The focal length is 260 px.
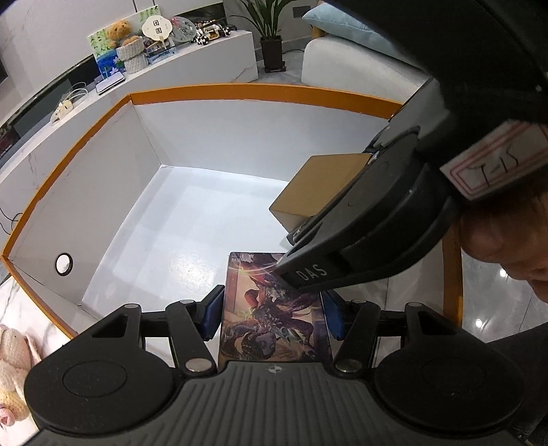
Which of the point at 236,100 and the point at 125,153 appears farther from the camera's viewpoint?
the point at 125,153

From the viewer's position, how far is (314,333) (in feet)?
0.376

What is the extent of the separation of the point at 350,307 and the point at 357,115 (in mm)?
151

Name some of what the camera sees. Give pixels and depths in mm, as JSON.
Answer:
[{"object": "flat picture-printed card box", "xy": [274, 319], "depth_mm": 120}]

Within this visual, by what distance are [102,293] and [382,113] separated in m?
0.313

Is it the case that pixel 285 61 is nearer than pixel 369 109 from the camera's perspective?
No

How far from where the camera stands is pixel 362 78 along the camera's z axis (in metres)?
0.515

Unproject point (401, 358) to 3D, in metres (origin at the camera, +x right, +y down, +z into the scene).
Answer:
(0.035, 0.035, 0.058)

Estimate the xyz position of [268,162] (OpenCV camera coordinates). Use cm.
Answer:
(-0.7, -7.0, 26.1)

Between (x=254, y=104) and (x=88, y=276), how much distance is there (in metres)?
0.246

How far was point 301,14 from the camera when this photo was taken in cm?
138.2

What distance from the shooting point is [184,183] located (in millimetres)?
293

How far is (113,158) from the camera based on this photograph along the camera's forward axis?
22.8cm

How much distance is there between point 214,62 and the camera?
1076 mm

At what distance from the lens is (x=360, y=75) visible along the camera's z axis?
51.4 cm

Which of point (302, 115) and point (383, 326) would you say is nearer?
point (383, 326)

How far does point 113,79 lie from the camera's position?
0.895 metres

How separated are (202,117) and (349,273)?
0.220 metres
